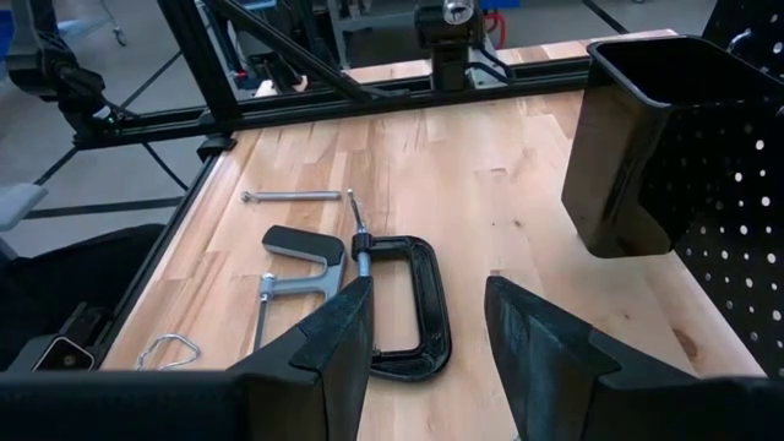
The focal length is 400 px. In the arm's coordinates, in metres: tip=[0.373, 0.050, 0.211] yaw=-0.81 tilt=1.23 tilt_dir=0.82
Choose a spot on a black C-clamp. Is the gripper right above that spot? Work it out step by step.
Black C-clamp: pixel (398, 300)
Spot straight below the gripper: below the image
Gap right in the image ≈ -0.043 m
Gap up in the image ≈ 0.161 m
Image right, in the arm's axes = (cos(yaw), sin(yaw)) = (cos(-0.81), sin(-0.81)) = (0.689, -0.724)
Image up, in the arm's axes = (-sin(yaw), cos(yaw)) = (0.724, 0.689)
Move = gap right · image right + gap up · image up = -0.043 · (0.689, -0.724) + 0.161 · (0.724, 0.689) = (0.087, 0.142) m
New position = tip + move = (0.373, 0.050) + (0.087, 0.142) = (0.460, 0.192) m
Length of the move = √(0.087² + 0.142²) = 0.167 m
Lined up (within 0.02 m)? 0.167 ≥ 0.02, so no
